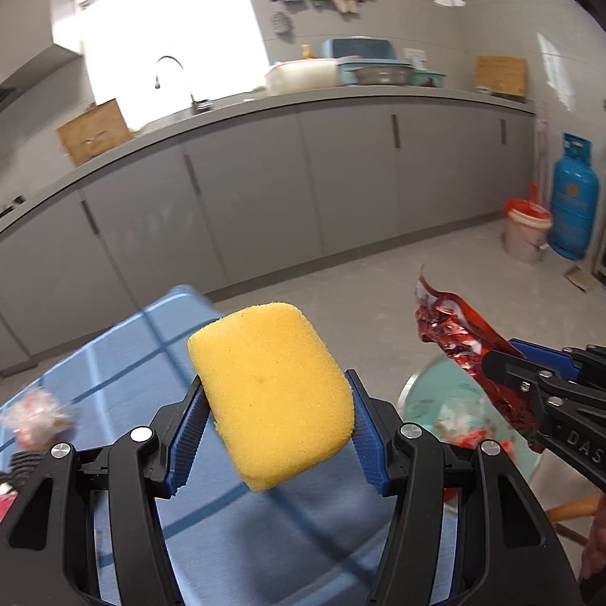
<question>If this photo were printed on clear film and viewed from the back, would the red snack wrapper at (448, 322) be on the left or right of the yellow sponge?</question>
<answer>left</answer>
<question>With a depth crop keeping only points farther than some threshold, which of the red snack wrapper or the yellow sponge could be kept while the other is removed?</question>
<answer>the red snack wrapper</answer>
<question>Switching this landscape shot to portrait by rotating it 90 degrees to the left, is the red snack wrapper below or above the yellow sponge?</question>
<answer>above</answer>
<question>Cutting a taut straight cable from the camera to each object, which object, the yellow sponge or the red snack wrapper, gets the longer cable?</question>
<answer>the red snack wrapper</answer>
